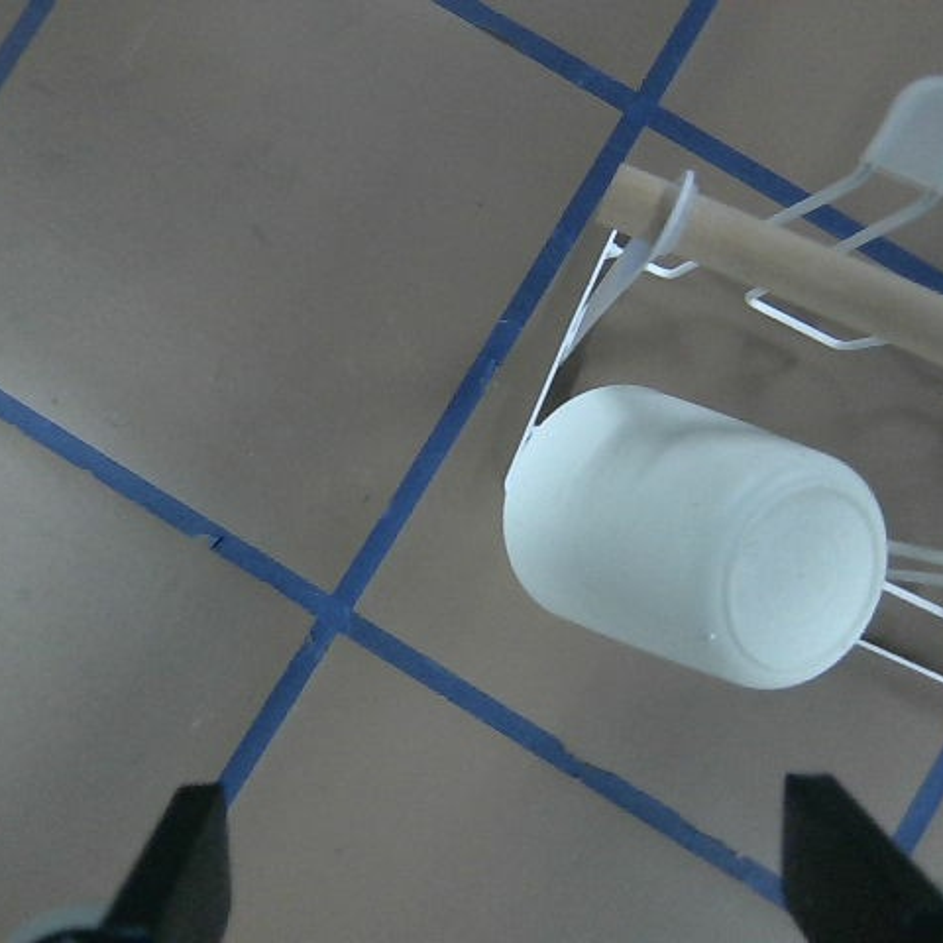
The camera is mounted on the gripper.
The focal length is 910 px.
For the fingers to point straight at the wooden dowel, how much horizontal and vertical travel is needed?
right 7.9 cm, up 9.4 cm
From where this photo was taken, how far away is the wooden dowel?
20.1 cm
